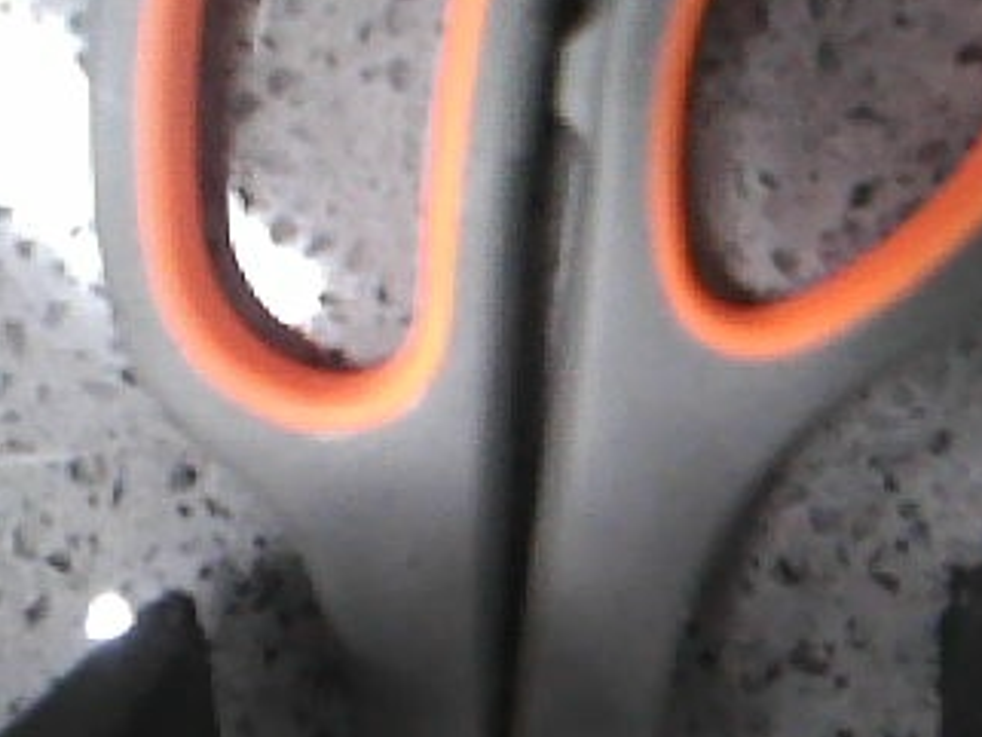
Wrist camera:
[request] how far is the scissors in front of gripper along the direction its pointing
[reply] 1.0 cm
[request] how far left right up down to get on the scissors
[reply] left: 0.7 cm; up: 1.2 cm
